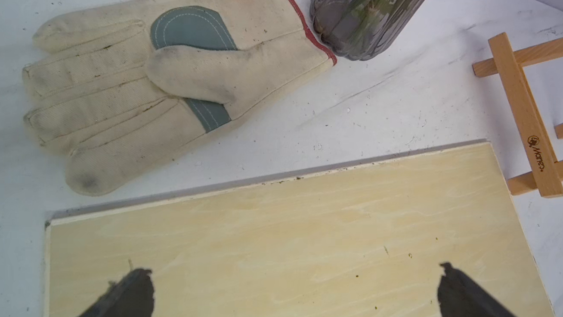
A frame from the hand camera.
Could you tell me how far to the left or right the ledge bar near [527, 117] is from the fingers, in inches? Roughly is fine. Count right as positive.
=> 11
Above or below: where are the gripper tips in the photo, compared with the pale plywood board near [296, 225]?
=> Below
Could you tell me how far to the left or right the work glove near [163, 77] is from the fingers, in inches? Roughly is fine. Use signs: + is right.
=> -4
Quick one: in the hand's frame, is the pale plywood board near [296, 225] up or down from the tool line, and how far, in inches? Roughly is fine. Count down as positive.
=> 4
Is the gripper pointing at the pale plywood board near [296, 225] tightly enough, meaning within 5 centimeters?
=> Nope
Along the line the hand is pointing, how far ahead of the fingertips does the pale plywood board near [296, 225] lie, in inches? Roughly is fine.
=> 5
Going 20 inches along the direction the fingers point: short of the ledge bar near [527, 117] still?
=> Nope
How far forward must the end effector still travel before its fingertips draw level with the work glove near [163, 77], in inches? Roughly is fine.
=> 6
